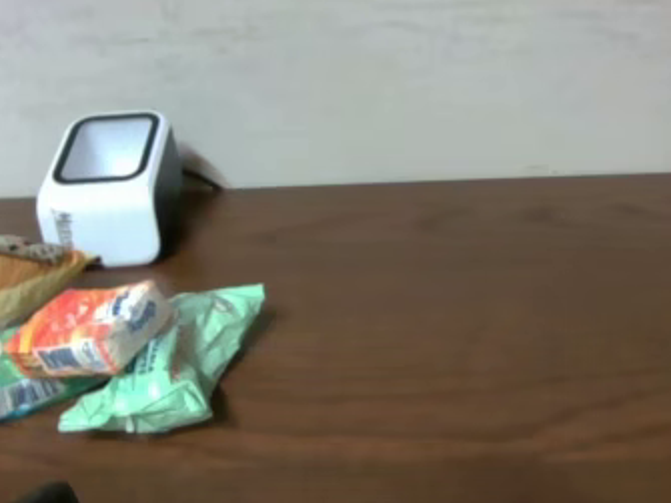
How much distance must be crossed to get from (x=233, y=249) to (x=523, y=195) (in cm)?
25.1

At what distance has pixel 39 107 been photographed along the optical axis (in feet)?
2.027

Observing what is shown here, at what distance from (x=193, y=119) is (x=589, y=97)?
1.153 ft

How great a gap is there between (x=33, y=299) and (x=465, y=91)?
0.374 meters

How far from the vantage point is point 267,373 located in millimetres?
382

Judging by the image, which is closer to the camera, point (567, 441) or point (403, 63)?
point (567, 441)

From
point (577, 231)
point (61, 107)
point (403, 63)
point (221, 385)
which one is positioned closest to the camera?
point (221, 385)

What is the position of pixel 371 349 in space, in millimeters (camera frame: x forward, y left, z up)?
(390, -22, -59)

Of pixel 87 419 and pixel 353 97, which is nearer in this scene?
pixel 87 419

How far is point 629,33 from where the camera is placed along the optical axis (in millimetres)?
524

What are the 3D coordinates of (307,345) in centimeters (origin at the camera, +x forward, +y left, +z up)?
(40.2, 1.6, -5.8)

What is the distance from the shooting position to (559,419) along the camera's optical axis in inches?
12.61

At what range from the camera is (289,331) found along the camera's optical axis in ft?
1.368

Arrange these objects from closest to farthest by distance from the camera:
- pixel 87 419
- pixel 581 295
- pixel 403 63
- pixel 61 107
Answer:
pixel 87 419 < pixel 581 295 < pixel 403 63 < pixel 61 107

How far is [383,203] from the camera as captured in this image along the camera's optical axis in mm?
573

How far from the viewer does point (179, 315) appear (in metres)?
0.378

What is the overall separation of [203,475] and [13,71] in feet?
1.471

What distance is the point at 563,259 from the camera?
0.460 m

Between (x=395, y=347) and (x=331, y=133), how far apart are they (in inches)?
10.52

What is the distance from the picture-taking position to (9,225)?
0.608m

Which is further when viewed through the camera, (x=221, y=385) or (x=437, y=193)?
(x=437, y=193)

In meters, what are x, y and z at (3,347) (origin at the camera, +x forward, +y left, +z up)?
(0.376, 0.183, -0.054)

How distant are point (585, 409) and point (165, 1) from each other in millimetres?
458
